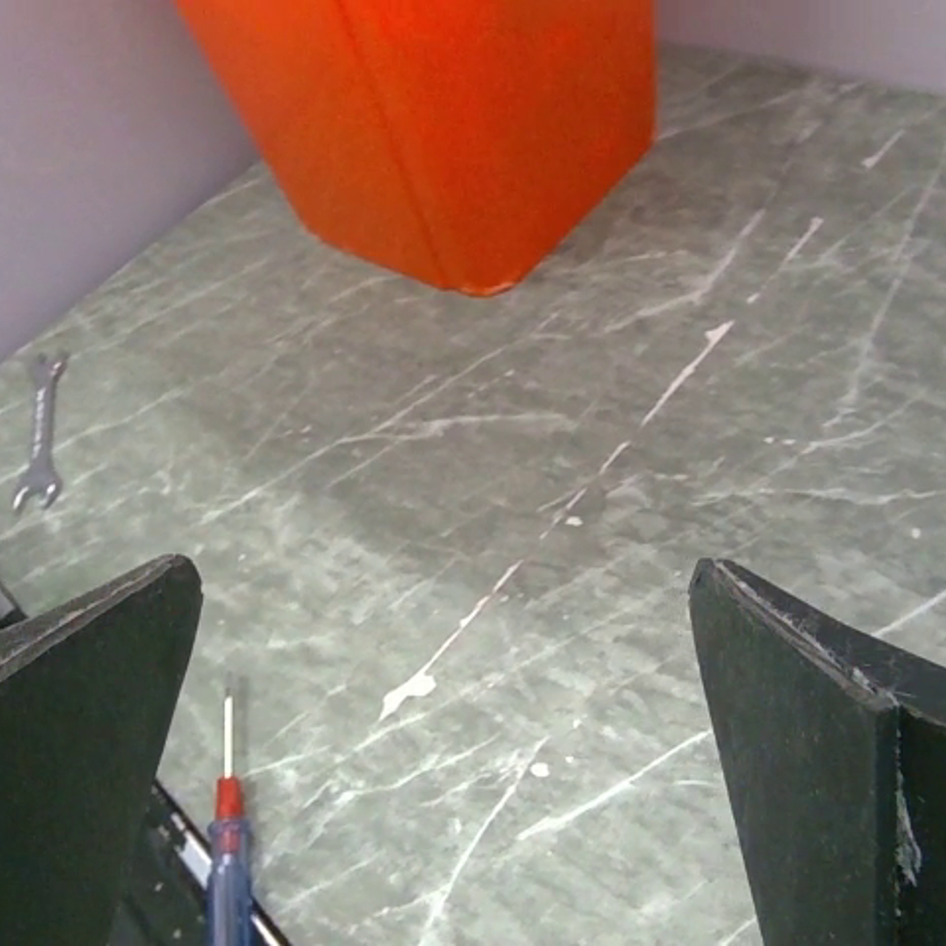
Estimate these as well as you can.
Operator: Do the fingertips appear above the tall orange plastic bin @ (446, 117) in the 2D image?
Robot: no
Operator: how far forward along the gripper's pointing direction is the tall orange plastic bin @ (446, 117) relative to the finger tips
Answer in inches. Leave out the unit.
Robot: 16.0
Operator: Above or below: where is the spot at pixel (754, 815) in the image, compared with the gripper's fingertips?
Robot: below
